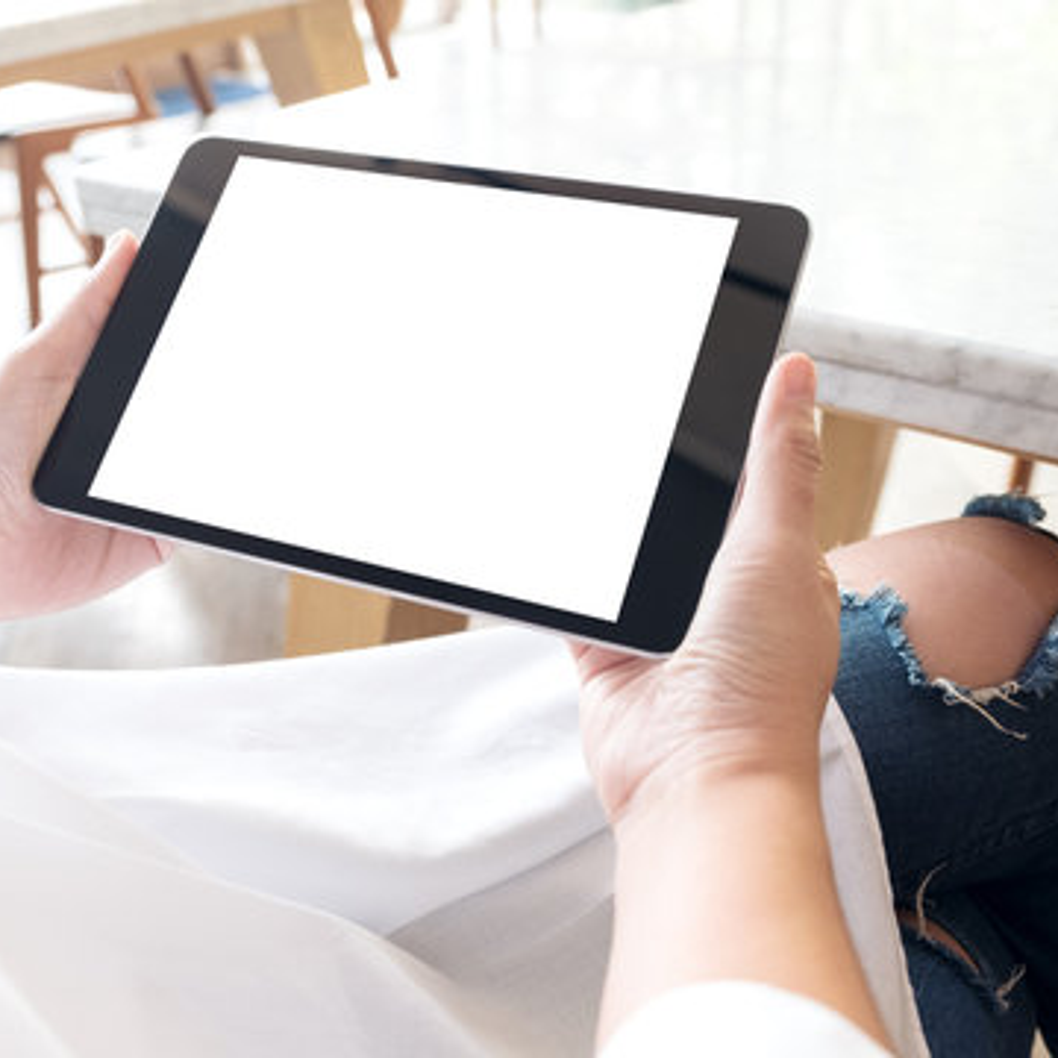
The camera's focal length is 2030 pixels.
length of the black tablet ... 0.203 m
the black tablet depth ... 0.614 m
